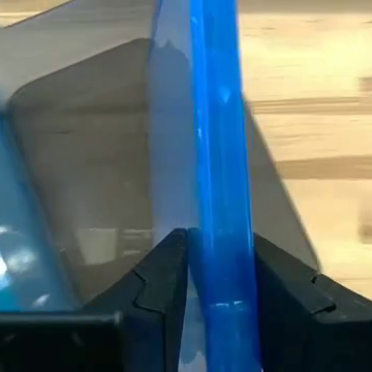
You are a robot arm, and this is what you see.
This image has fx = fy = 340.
the blue jewel case at <214, 145> alignment move from the tool axis ... left 0.3cm, up 3.6cm
depth to the blue jewel case at <214, 145> ... 8.7cm
